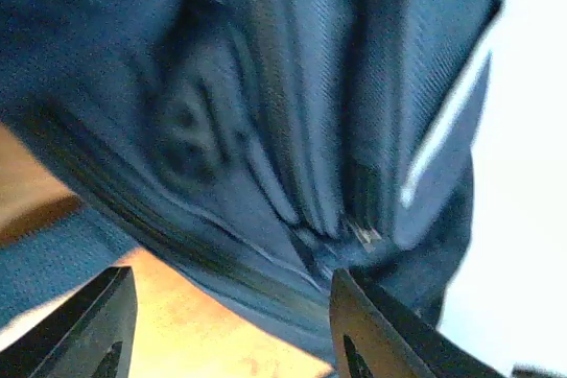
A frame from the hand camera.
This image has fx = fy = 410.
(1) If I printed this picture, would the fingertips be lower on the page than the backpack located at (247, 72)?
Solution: Yes.
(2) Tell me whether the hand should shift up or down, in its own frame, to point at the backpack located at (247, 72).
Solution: It's up.
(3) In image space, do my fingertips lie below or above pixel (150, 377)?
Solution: In the shot, the fingertips are above pixel (150, 377).
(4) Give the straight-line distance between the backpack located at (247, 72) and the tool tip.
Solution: The gap is 6.1 centimetres.
